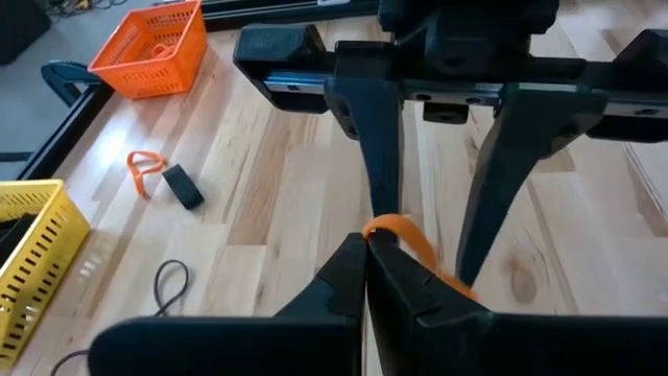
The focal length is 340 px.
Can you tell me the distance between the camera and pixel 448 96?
14.0cm

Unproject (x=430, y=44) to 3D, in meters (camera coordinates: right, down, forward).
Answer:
(0.034, -0.053, 0.122)

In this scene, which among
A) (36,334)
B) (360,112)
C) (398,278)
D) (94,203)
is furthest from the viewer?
(94,203)

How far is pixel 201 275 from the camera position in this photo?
11.02 inches

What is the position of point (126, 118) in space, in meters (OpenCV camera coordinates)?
(-0.268, -0.093, 0.429)

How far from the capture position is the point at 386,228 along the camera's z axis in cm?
11.8

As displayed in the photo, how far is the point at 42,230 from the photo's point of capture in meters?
0.270

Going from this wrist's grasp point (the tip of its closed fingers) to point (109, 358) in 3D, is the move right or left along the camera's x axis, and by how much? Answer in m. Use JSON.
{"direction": "left", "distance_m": 0.034}

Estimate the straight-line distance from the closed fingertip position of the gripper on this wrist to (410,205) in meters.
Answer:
0.190

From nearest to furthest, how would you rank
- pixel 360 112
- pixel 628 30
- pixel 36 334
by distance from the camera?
pixel 360 112 < pixel 36 334 < pixel 628 30

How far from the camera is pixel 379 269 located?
0.082 m

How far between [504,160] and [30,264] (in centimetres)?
33.8

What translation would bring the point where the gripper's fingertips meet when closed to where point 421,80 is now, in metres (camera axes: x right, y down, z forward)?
(0.025, -0.064, 0.030)

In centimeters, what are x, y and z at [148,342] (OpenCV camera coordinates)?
(-2.0, 1.6, 3.5)

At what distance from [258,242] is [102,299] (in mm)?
136

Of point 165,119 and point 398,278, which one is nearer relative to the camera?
point 398,278

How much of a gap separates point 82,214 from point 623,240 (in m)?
0.478

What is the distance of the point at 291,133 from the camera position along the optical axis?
0.367m

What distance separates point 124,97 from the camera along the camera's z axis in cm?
45.7

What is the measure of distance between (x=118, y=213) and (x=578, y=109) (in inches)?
14.76

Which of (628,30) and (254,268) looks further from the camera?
(628,30)

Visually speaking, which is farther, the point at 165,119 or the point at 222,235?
the point at 165,119

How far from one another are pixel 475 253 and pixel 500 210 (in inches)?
0.69

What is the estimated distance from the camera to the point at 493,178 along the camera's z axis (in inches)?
4.67

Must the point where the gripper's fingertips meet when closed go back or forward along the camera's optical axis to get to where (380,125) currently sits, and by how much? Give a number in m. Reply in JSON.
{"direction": "forward", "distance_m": 0.019}

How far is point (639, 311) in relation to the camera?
8.55 inches

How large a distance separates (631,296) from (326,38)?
43.5 cm
